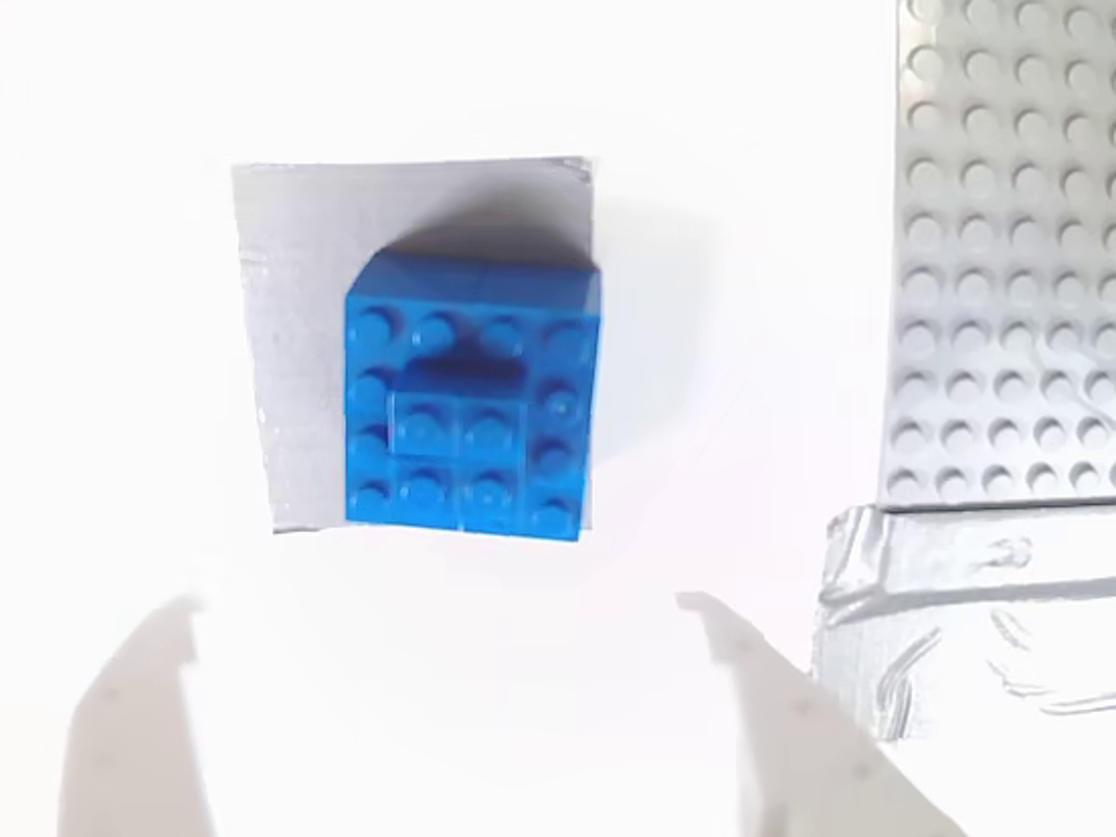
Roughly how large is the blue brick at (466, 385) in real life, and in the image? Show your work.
Physical size ~ 3.6 cm
Opposite edges: (455, 528), (477, 262)
Size in pixels = sqrt((477 - 455)**2 + (528 - 262)**2) = 267 px
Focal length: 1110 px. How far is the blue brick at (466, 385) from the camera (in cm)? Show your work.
Depth = focal length * physical size / size in pixels = 1110 * 3.6 / 267 = 15.0 cm
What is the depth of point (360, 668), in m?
0.18
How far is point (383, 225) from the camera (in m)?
0.15
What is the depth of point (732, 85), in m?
0.14
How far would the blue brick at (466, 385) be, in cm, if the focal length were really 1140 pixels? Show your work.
Depth = focal length * physical size / size in pixels = 1140 * 3.6 / 267 = 15.4 cm
